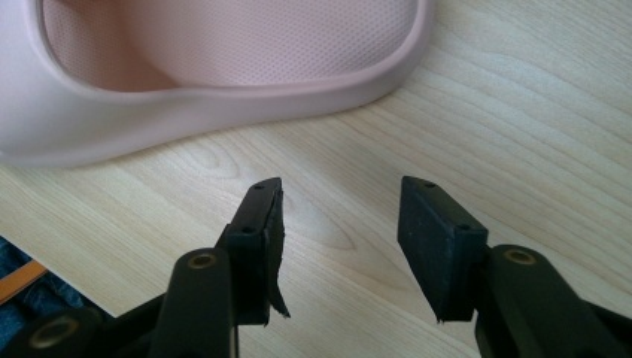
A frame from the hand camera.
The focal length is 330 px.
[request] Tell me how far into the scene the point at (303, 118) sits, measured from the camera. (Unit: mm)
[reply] 177
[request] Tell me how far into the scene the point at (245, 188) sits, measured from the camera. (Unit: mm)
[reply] 184
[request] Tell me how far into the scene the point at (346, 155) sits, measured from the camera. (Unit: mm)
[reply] 176
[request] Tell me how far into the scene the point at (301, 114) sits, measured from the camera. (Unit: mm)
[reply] 168
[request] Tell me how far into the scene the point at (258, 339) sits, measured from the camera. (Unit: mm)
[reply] 187
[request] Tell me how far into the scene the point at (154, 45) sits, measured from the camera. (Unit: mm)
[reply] 163
